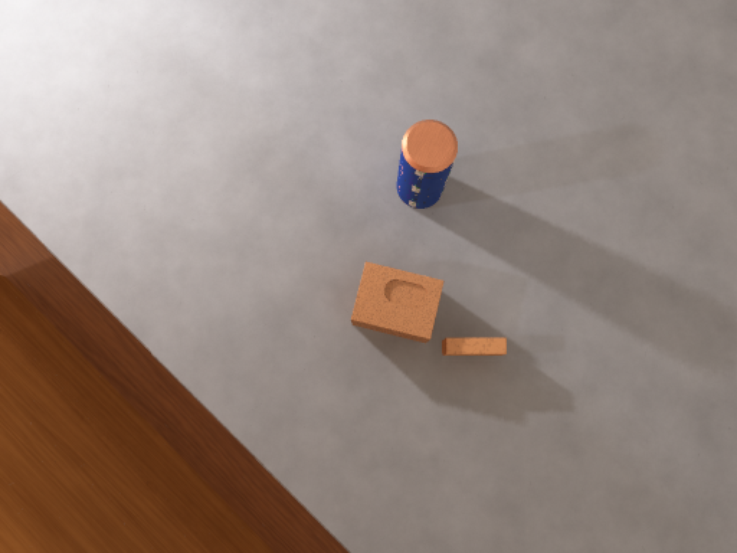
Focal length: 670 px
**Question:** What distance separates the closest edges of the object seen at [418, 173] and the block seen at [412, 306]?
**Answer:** 8.2 centimeters

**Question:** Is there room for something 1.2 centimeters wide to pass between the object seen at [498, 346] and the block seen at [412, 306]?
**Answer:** yes

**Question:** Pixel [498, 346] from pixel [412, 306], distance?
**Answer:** 9.9 centimeters

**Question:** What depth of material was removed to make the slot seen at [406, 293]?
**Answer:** 0.4 centimeters

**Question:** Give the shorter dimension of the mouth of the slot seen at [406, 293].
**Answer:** 2.5 centimeters

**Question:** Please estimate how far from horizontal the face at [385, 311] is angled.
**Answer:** 0 deg

